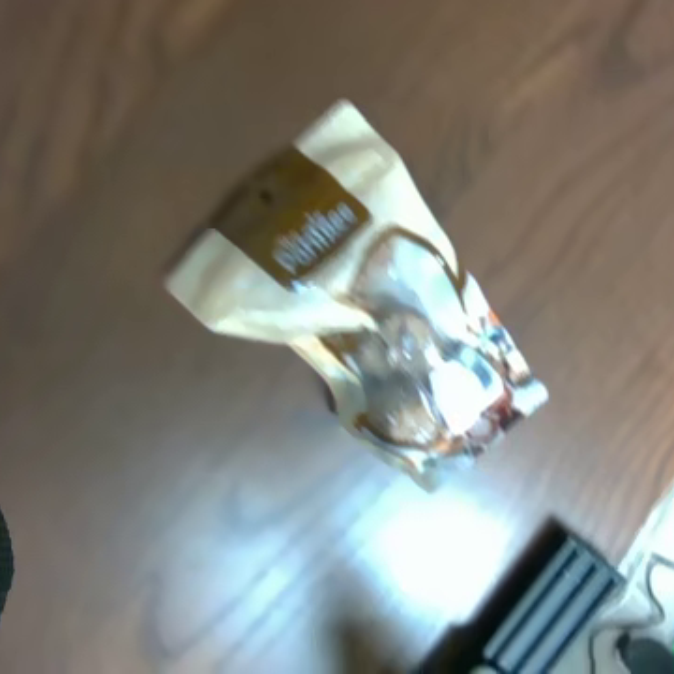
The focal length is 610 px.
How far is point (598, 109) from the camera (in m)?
0.406
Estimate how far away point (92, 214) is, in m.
0.344
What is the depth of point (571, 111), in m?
0.402
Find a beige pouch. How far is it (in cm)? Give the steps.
Position in the image: (366, 309)
Edges: (246, 176), (471, 459)
Size in the image = sqrt((471 - 246)^2 + (459 - 176)^2) = 362 px
Physical size ≈ 22.2 cm
Depth = focal length * physical size / size in the image = 610 * 22.2 / 362 = 37.4 cm
